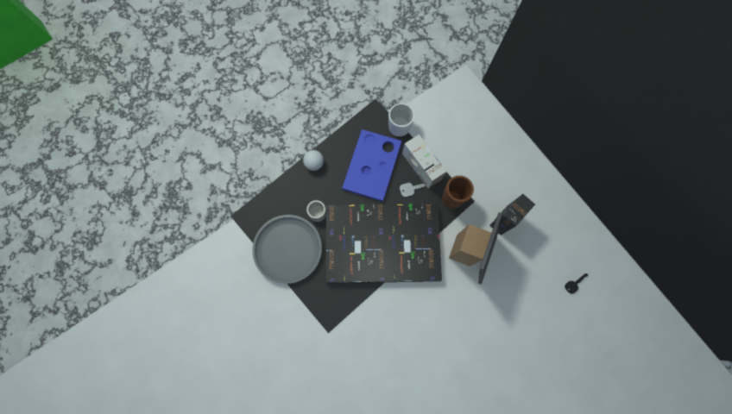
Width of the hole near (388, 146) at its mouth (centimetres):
2.5
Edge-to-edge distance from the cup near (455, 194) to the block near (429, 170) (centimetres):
2.0
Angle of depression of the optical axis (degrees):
77
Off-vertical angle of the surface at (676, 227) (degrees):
0
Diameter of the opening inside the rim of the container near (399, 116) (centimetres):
4.6
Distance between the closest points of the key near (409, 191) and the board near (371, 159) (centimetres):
2.4
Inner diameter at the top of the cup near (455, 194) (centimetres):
4.3
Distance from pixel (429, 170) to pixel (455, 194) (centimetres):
8.8
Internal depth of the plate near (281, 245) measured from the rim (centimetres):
1.1
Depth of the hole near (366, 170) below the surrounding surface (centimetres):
1.0
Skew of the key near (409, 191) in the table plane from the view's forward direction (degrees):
74
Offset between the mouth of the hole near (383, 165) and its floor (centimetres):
0.4
